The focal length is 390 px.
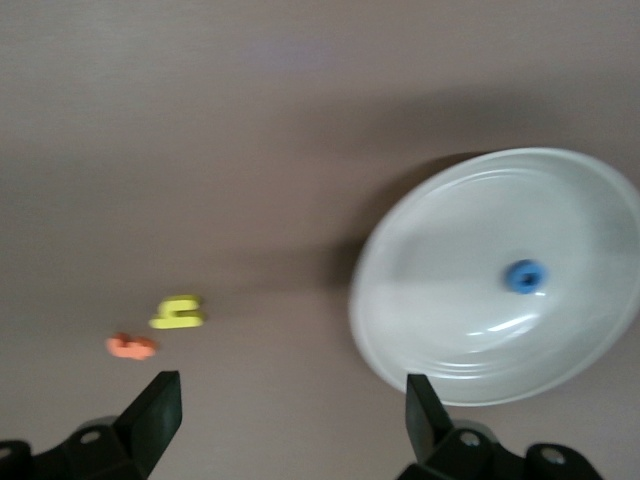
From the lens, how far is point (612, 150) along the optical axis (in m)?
0.25

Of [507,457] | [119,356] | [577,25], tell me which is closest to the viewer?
[507,457]

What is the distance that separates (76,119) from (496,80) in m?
0.25

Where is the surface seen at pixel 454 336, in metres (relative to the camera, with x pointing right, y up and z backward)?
(0.102, -0.073, -0.297)

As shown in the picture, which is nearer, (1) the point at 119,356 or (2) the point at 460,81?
(2) the point at 460,81

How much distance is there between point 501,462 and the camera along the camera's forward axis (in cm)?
10.0

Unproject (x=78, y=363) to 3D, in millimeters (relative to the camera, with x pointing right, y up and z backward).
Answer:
(-192, -96, -302)

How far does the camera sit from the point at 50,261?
0.870ft

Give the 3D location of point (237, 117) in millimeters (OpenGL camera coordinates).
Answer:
(-51, 74, -231)

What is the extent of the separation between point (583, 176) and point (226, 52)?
22.7 cm

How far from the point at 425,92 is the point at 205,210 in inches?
6.14

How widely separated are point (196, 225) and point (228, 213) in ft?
0.08

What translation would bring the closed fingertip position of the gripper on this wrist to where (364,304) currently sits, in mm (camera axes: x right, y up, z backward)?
(39, 17, -99)

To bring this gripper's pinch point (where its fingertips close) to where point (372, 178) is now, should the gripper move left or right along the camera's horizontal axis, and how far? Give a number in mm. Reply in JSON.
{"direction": "right", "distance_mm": 43}

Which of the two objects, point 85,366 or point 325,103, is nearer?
point 325,103

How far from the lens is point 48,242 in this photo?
0.26m

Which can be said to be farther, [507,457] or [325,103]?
[325,103]

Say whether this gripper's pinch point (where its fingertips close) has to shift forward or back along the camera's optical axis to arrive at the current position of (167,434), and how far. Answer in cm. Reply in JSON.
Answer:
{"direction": "back", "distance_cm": 2.7}

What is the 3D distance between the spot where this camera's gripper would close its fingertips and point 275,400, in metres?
0.18

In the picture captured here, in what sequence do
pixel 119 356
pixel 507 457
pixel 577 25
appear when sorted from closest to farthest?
pixel 507 457
pixel 577 25
pixel 119 356

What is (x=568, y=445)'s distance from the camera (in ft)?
1.18

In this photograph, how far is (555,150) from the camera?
0.735 feet

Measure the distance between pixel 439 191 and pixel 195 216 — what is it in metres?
0.16

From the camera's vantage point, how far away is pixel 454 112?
0.767ft

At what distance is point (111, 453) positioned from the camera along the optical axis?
0.328 ft

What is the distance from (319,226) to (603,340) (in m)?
0.23

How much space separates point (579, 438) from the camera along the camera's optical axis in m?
0.35
